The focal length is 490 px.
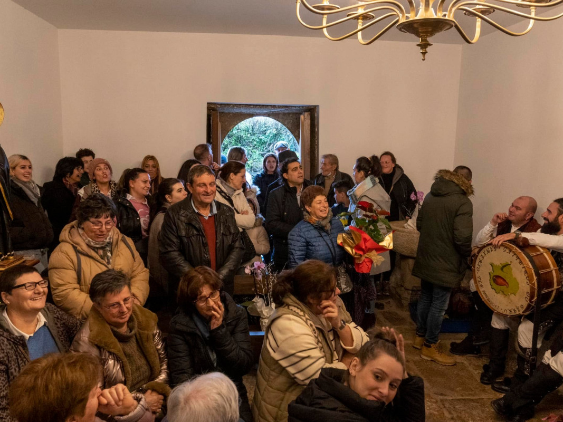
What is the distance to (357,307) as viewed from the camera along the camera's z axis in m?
3.92

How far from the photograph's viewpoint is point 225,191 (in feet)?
13.9

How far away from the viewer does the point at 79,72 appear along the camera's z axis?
6.23 m

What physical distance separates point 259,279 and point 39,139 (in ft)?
11.1

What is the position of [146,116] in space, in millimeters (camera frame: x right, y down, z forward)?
(-1741, -1226, 6416)

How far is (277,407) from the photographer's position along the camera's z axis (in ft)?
7.47

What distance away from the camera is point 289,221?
4699mm

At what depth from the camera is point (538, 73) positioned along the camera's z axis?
5023mm

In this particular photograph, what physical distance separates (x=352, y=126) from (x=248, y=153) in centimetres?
148

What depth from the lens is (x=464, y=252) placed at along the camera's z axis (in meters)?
4.13

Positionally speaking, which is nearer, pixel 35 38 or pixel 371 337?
pixel 371 337

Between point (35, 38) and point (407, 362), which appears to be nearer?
point (407, 362)

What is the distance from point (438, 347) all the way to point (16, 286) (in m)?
3.43

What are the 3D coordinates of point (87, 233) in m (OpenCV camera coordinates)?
(-1.20, 0.14, 3.07)

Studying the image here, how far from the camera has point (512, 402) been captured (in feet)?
11.1

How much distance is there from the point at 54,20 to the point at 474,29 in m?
4.88

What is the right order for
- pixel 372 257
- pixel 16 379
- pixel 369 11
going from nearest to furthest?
pixel 16 379 → pixel 369 11 → pixel 372 257

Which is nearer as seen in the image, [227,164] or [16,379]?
[16,379]

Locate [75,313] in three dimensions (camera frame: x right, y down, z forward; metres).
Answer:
(-1.20, 0.59, 2.89)

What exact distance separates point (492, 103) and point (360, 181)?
191 cm

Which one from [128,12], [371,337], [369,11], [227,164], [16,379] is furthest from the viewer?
[128,12]

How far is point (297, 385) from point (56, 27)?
5.61m

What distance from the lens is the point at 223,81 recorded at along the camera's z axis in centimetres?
644
